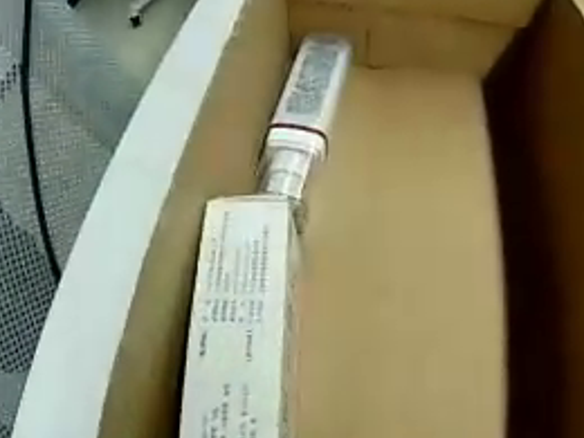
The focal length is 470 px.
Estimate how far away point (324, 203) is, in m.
0.227
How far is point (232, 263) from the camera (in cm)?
14.4
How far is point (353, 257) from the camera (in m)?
0.212
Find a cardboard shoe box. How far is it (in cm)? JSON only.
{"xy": [549, 306], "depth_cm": 18.6}
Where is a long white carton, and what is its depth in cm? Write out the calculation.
Location: (234, 430)
Endpoints: (184, 388), (290, 394)
Span in pixels = √((290 - 184)² + (394 - 388)²) = 106 px
Physical span ≈ 2.9 cm
Depth = focal length · physical span / span in pixels = 470 · 2.9 / 106 = 12.9 cm
